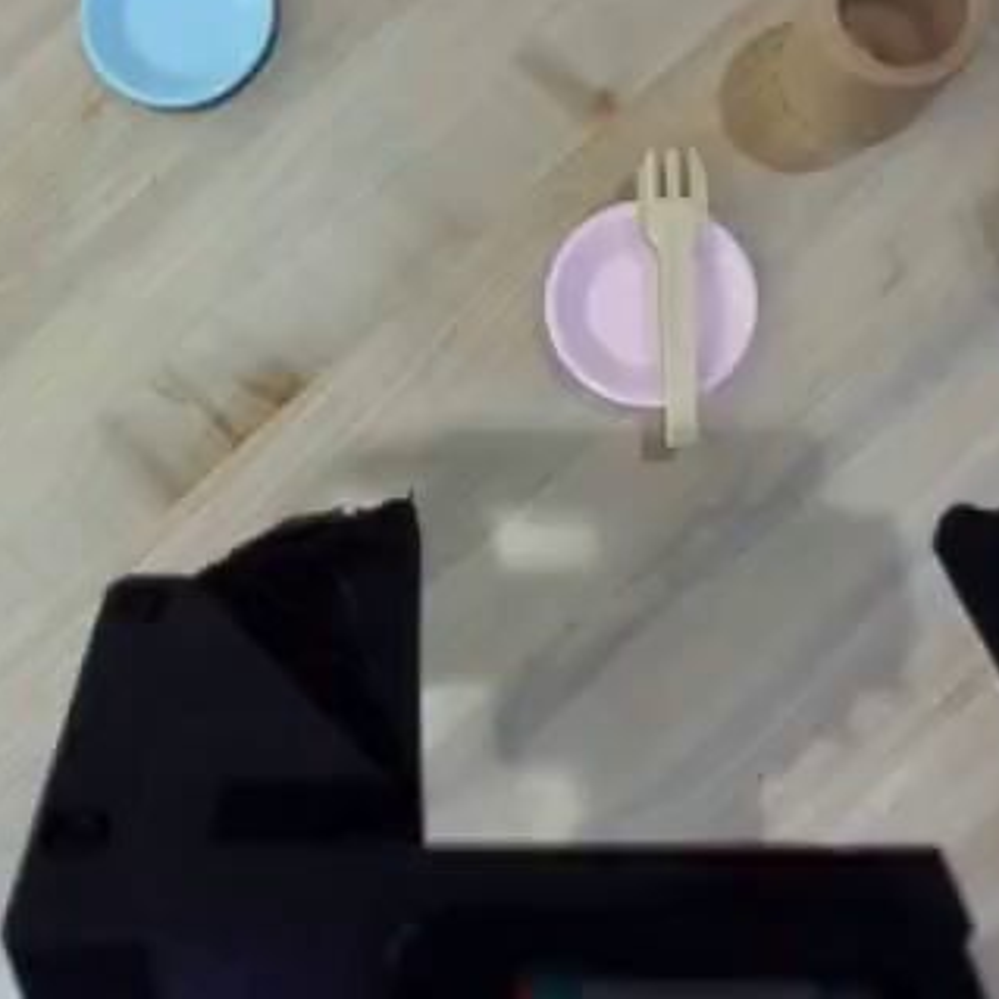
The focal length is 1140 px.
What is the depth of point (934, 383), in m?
0.432
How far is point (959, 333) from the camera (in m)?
0.433
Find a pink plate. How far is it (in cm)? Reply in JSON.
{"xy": [615, 317], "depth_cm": 43.9}
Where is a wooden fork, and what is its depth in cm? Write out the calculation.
Position in the image: (674, 302)
Endpoints: (671, 148), (671, 449)
Apparent size = 449 - 148 = 301 px
True size: about 11.6 cm
Distance = focal length * true size / apparent size = 1140 * 11.6 / 301 = 43.9 cm
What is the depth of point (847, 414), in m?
0.433
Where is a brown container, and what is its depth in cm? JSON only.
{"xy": [881, 26], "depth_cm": 43.3}
